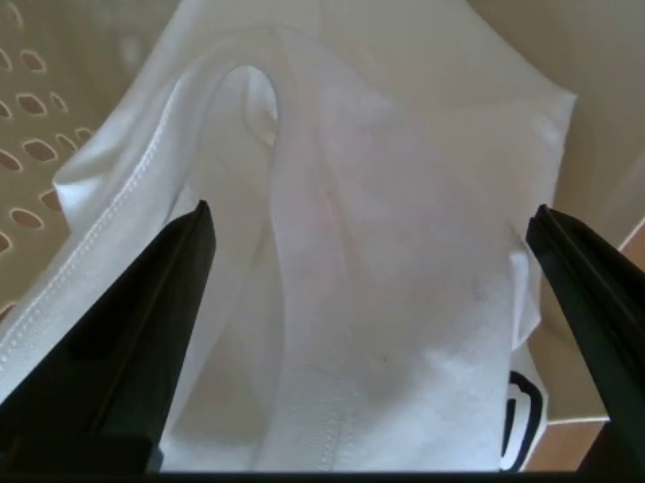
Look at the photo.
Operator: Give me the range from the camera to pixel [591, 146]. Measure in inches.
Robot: The camera is 7.8 in from pixel [591, 146].
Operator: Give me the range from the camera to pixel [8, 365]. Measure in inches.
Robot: The camera is 5.2 in from pixel [8, 365].
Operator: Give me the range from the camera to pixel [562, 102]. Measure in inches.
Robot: The camera is 8.0 in from pixel [562, 102].
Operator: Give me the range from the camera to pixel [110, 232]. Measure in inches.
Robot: The camera is 6.4 in from pixel [110, 232].
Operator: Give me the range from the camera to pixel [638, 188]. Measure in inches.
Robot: The camera is 7.0 in from pixel [638, 188].
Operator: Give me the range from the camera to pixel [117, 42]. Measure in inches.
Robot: The camera is 15.0 in from pixel [117, 42].
